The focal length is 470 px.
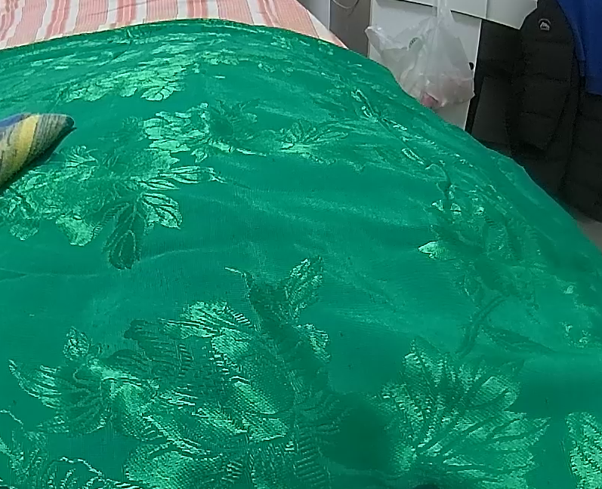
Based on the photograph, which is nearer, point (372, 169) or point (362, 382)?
point (362, 382)

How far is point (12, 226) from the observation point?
0.628 feet

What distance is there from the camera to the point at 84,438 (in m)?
0.101

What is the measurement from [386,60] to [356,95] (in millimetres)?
1093

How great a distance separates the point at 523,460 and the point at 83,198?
20.9cm

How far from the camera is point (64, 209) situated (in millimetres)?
199

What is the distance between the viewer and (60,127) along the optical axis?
0.279 meters

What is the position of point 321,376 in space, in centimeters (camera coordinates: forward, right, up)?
(12.2, 0.6, -3.5)

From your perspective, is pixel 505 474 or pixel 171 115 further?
pixel 171 115

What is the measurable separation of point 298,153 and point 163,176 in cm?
7.2

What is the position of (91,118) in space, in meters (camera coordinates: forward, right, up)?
(0.304, -0.143, 0.098)

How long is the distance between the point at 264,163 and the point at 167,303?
112mm

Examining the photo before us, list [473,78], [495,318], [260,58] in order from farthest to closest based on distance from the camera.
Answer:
[473,78] > [260,58] > [495,318]

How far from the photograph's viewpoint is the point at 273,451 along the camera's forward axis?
104 mm

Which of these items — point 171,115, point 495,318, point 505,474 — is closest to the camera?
point 505,474

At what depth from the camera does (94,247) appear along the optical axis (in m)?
0.171

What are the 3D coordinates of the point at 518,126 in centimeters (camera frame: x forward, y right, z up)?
(150.3, 77.9, 45.4)

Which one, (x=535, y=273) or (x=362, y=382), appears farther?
(x=535, y=273)

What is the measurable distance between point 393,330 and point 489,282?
0.054 metres

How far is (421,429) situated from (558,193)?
1689 millimetres

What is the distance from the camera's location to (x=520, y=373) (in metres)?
0.128

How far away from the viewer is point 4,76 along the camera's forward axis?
1.765 feet

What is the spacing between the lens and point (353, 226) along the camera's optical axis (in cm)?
18.6
